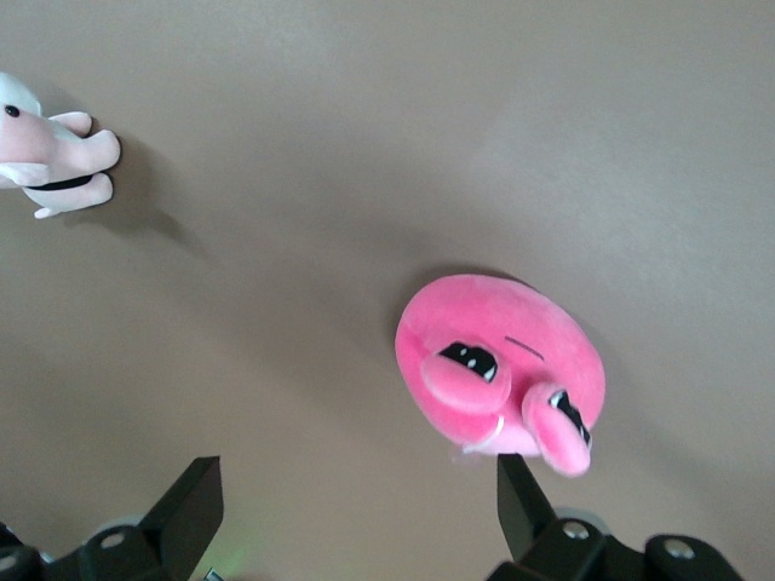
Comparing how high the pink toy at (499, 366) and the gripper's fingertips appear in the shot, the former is higher.
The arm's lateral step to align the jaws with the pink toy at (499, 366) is 87 millimetres to the right.
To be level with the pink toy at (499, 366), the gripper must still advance 158 millimetres.
